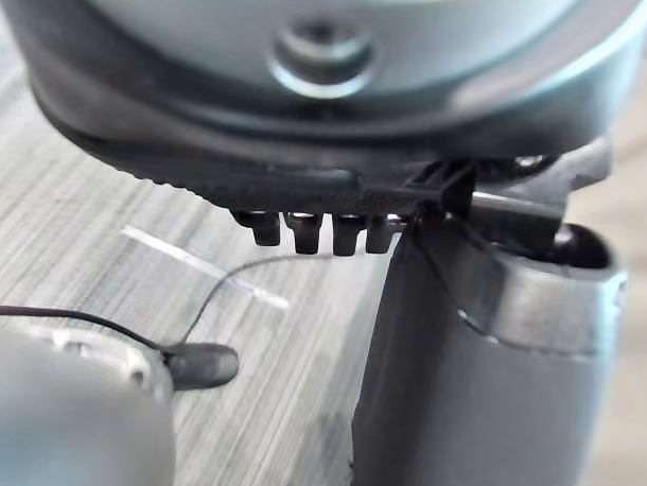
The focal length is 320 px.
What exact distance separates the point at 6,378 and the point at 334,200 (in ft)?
0.60

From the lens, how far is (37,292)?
0.49 meters

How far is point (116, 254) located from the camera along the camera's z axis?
0.53 metres

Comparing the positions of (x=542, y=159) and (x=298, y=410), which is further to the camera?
(x=298, y=410)

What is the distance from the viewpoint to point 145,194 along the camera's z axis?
1.864 ft

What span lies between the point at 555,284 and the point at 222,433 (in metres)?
0.57

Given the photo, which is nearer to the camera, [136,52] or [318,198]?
[136,52]

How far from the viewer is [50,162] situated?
0.55 metres

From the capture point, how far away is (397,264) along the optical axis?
60 mm

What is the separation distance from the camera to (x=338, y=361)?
0.56 metres

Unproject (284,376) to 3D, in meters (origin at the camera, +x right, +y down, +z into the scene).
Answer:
(-0.067, 0.230, 0.532)

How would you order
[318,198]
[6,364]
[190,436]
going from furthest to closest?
[190,436] > [6,364] > [318,198]

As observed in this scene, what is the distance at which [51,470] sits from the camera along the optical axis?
0.447 feet

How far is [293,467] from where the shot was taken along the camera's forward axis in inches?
19.48

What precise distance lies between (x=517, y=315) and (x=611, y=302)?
1.2 cm

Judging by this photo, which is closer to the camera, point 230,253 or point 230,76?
point 230,76

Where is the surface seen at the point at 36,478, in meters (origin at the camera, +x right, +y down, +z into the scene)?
(-0.123, 0.100, 0.129)

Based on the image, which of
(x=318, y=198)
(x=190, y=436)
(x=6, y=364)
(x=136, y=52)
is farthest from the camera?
(x=190, y=436)

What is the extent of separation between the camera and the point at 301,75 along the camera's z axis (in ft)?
0.13

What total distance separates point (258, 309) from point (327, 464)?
285 mm

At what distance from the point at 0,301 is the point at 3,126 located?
295mm

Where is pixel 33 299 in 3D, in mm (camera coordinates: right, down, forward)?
(-441, 87, 487)
